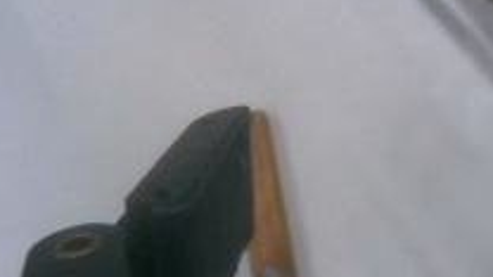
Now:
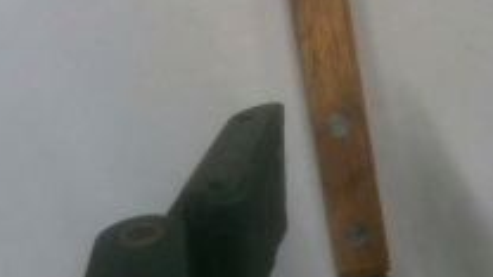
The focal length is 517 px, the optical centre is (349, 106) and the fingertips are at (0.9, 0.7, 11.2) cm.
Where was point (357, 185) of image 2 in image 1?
out of view
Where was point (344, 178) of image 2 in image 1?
out of view
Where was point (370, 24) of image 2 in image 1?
[298, 191]
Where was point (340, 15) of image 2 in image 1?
[270, 189]
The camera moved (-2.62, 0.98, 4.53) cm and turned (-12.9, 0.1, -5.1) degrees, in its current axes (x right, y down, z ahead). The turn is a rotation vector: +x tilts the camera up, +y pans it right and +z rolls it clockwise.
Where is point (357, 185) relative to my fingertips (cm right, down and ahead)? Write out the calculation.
In image 1: out of view, so can't triangulate
Depth by eye ~ 12.9 cm
Right of the camera = (x - centre x) * depth / focal length = (357 - 349) * 12.9 / 517 = 0.2 cm
Down from the camera = (y - centre y) * depth / focal length = (185 - 106) * 12.9 / 517 = 2.0 cm
From the fingertips = (right, down, depth) - fingertips = (0.2, 2.0, 12.9) - (0.9, 0.7, 11.2) = (-0.7, 1.3, 1.7) cm
Would the fingertips close on that exact spot? maybe
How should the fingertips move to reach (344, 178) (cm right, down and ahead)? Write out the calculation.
In image 1: out of view, so can't triangulate
Depth by eye ~ 12.9 cm
Right of the camera = (x - centre x) * depth / focal length = (344 - 349) * 12.9 / 517 = -0.1 cm
Down from the camera = (y - centre y) * depth / focal length = (178 - 106) * 12.9 / 517 = 1.8 cm
From the fingertips = (right, down, depth) - fingertips = (-0.1, 1.8, 12.9) - (0.9, 0.7, 11.2) = (-1.0, 1.1, 1.7) cm
Would the fingertips close on that exact spot? maybe
